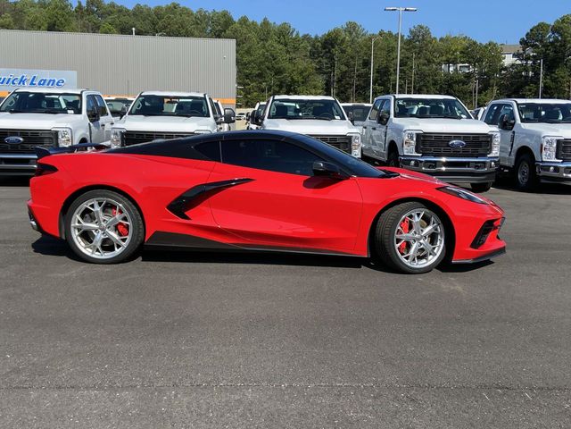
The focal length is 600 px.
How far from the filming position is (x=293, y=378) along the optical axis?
3615 mm

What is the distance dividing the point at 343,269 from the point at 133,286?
2.07 m

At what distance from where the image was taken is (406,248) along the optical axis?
5.87 metres

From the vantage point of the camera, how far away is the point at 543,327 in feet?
14.9

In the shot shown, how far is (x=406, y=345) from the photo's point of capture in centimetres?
414

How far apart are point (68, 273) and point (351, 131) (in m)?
7.35

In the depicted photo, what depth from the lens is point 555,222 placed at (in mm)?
9016

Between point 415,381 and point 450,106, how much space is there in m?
10.8

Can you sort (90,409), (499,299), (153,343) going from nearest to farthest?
1. (90,409)
2. (153,343)
3. (499,299)

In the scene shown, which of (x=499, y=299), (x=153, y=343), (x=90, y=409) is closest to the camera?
(x=90, y=409)

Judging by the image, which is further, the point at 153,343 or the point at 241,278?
the point at 241,278

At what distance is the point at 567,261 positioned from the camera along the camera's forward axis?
6625mm

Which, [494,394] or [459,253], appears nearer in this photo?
[494,394]

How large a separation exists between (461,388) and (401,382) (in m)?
0.35

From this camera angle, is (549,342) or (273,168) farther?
(273,168)

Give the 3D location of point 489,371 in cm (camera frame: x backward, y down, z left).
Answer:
(-375, 98, -127)

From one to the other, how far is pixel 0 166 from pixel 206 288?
809cm

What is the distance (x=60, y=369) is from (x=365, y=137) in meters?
12.5

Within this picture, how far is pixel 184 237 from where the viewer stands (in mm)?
5879

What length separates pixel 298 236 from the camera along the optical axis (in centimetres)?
578

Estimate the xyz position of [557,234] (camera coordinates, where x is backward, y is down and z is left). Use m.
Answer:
(-8.11, 0.27, -3.66)

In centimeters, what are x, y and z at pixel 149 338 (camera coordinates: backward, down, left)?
(-420, 86, 95)

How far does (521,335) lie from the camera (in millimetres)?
4367
